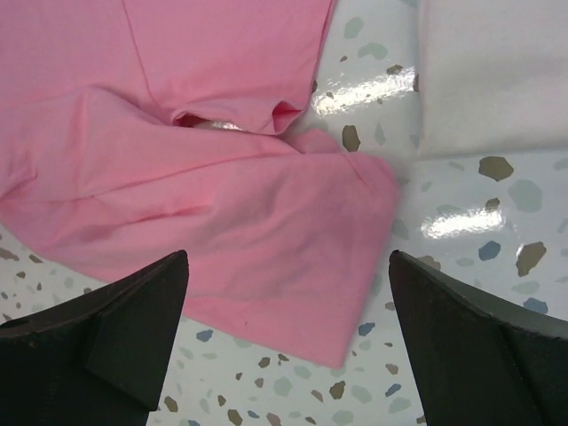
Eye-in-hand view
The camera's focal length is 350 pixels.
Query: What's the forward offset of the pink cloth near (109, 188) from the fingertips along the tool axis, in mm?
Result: 124 millimetres along the approach axis.
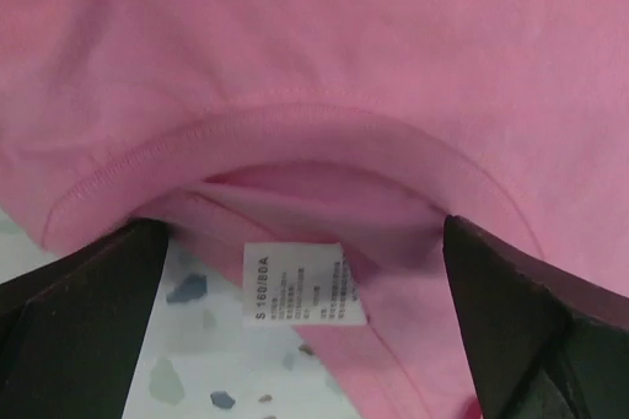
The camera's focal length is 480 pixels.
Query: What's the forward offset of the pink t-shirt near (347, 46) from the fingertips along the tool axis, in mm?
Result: 32 millimetres along the approach axis.
